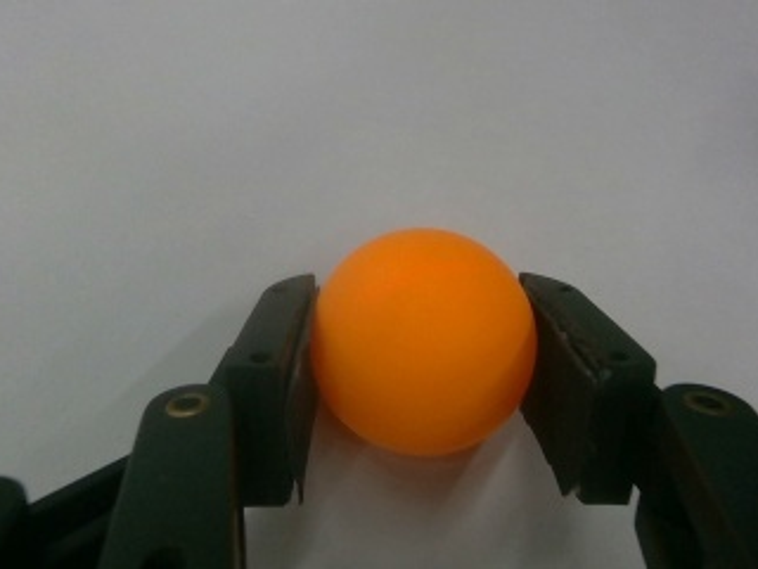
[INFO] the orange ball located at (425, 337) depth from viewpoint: 6.5 cm
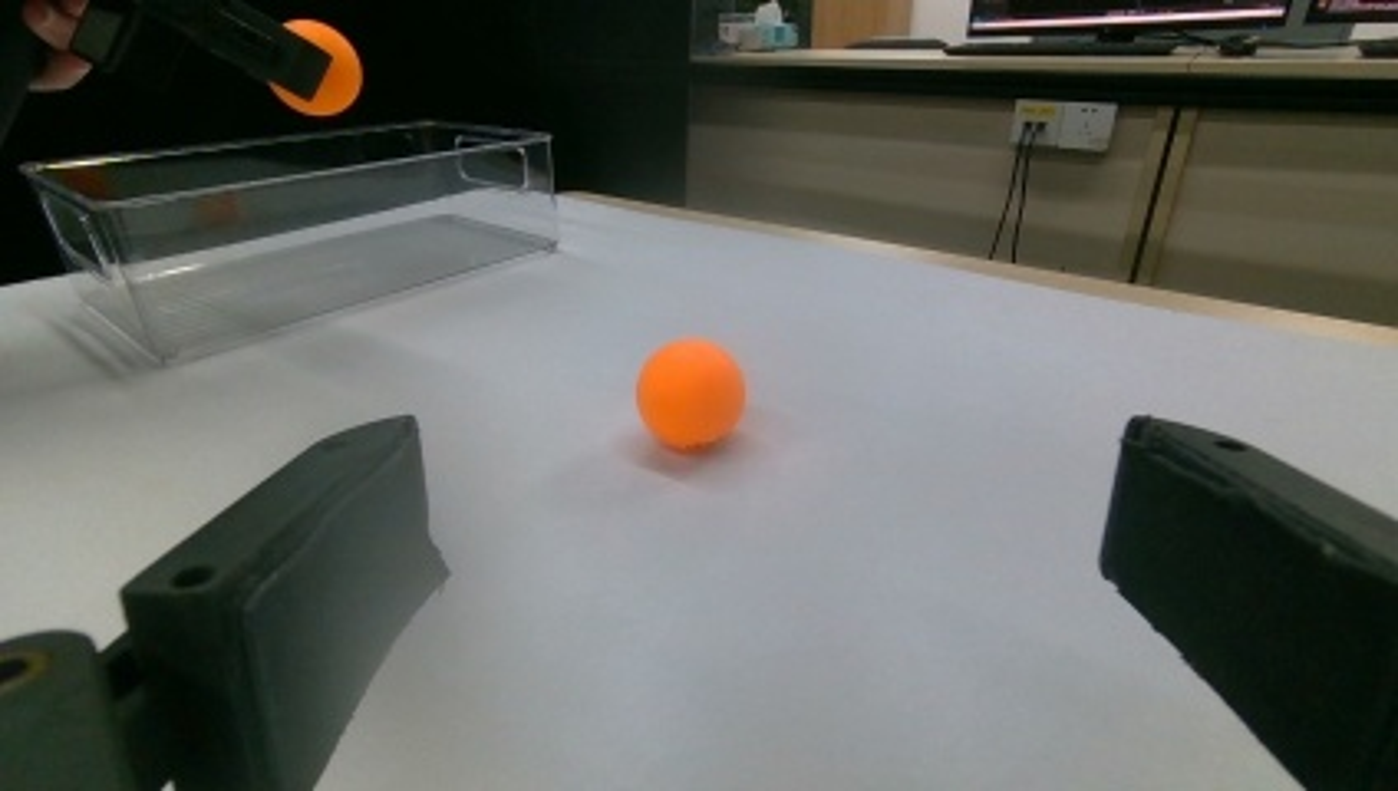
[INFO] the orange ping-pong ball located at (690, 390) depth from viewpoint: 24.5 cm
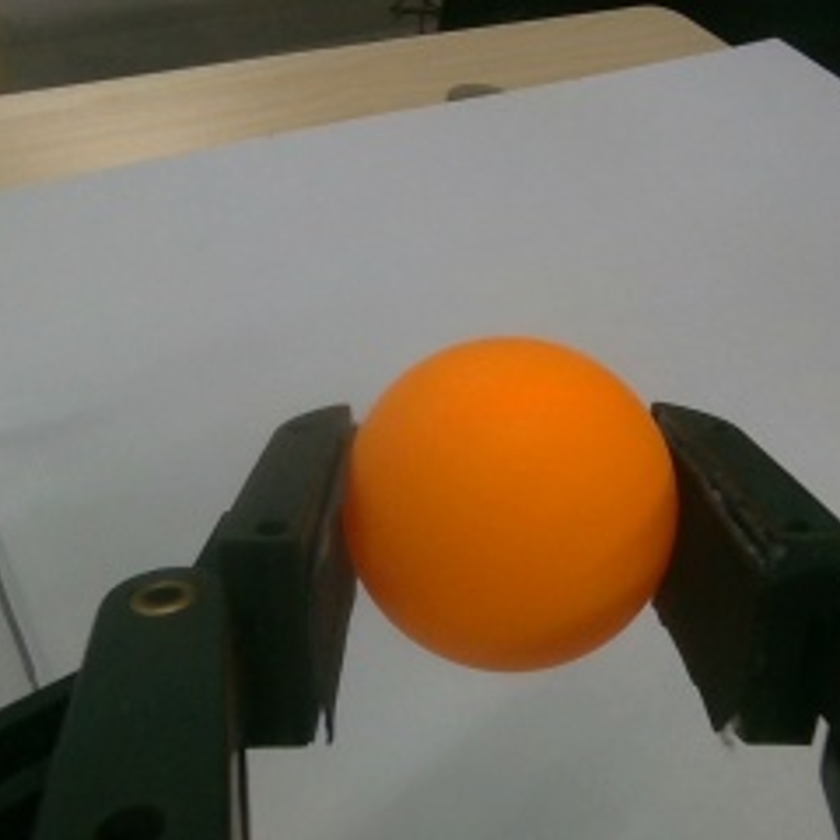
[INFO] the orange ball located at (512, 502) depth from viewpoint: 6.8 cm
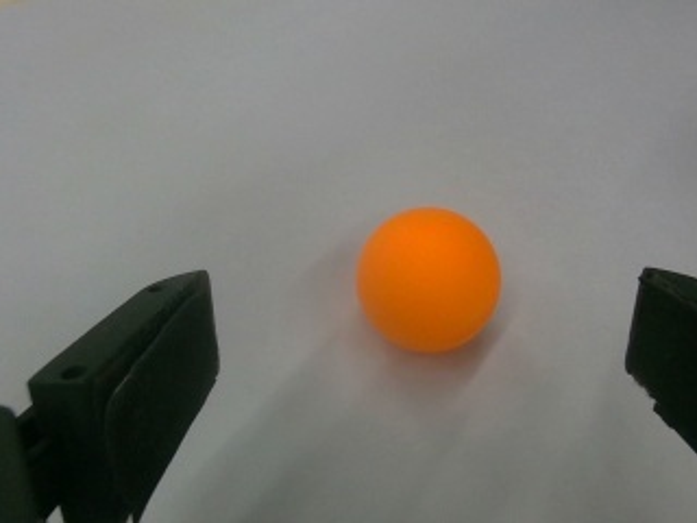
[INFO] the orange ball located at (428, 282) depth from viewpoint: 11.8 cm
